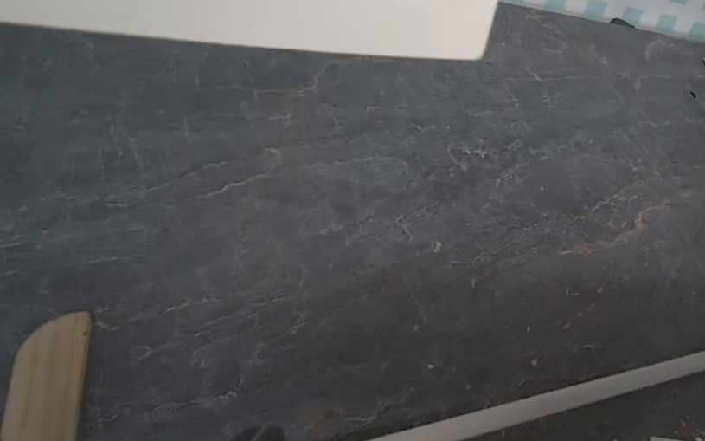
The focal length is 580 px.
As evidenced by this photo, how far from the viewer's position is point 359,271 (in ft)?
1.48

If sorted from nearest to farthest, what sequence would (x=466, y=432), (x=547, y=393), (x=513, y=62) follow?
1. (x=466, y=432)
2. (x=547, y=393)
3. (x=513, y=62)

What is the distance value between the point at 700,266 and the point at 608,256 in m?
0.10

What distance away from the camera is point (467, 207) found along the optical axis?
0.49m

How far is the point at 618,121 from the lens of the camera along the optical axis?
1.908 feet

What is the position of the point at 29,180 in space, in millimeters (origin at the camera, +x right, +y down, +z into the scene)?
(-198, -30, 472)

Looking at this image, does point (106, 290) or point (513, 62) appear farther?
point (513, 62)

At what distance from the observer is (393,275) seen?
0.45m

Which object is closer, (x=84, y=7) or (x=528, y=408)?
(x=84, y=7)

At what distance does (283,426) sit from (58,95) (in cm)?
29.0

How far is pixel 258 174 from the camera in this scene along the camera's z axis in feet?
1.61

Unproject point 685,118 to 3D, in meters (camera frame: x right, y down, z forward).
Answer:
(0.385, -0.108, 0.600)

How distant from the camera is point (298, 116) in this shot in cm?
52.9

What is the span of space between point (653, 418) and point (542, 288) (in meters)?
0.12

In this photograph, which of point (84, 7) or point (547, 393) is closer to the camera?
point (84, 7)

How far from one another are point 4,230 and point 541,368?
1.159ft

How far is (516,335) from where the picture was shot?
1.422 ft

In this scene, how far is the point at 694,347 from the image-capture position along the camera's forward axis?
1.442ft

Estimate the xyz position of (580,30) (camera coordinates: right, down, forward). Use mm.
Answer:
(279, -221, 668)

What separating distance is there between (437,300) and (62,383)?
21.5cm

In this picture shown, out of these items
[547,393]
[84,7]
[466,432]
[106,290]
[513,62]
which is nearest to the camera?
[84,7]

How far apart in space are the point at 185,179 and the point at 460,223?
204 millimetres

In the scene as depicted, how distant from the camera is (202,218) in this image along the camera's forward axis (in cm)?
46.6
